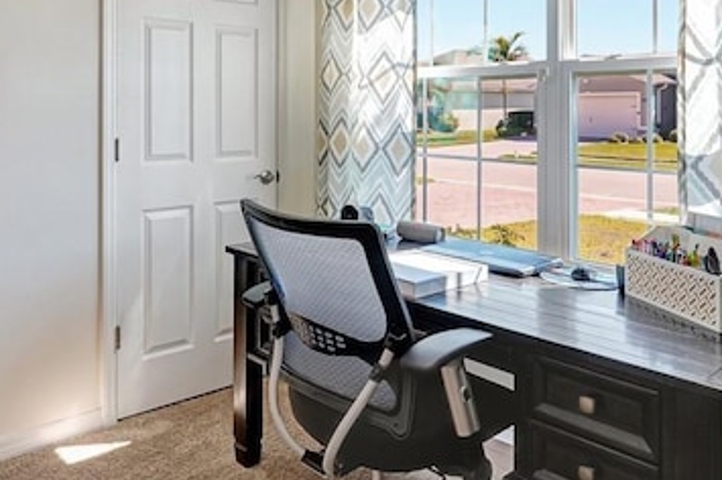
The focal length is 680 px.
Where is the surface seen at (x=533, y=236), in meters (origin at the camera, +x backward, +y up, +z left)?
(-2.60, 0.02, -0.62)

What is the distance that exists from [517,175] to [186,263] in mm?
1399

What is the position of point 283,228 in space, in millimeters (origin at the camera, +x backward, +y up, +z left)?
(-1527, 27, 179)

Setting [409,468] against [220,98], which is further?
[220,98]

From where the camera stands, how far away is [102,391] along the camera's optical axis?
2.65m

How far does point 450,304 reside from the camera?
1.76 meters

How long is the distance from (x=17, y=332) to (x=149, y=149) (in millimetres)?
862

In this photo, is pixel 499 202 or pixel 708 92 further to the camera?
pixel 499 202

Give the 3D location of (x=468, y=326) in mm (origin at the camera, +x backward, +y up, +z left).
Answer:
(-1662, -196, -243)

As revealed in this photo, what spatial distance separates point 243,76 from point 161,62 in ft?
1.35

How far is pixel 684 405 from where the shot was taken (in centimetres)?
140

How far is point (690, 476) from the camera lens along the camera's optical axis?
140 centimetres

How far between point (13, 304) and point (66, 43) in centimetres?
98

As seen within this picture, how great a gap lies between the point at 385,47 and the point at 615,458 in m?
1.84

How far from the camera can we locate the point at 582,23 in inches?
93.9

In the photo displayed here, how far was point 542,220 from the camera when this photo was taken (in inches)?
101

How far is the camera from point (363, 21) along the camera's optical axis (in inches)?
113

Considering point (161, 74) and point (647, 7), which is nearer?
point (647, 7)

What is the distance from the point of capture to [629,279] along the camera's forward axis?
187 centimetres

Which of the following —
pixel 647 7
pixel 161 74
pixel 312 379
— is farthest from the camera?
pixel 161 74

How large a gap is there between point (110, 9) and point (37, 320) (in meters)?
1.22

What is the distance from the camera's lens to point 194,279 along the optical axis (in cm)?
291

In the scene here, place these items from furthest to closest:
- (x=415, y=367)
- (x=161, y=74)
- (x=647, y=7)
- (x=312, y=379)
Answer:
(x=161, y=74)
(x=647, y=7)
(x=312, y=379)
(x=415, y=367)
